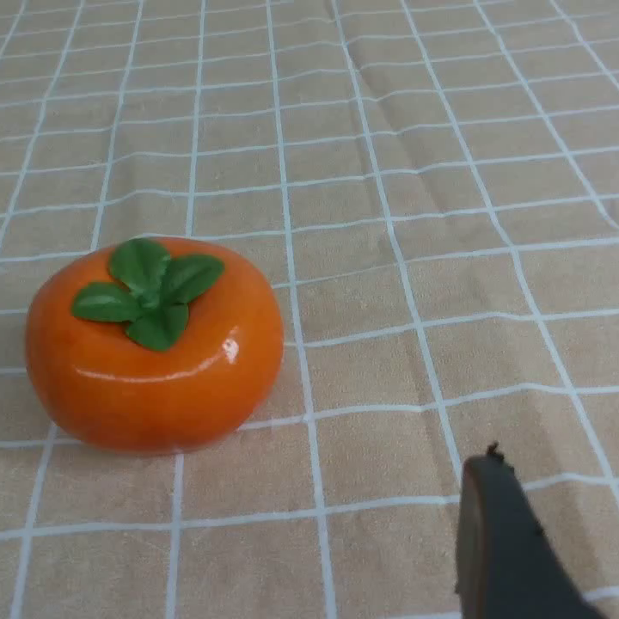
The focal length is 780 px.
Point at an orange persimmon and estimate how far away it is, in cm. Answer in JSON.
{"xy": [150, 360], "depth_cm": 24.2}
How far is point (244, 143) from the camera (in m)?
0.438
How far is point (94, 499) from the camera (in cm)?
26.7
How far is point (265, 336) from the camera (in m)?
0.258
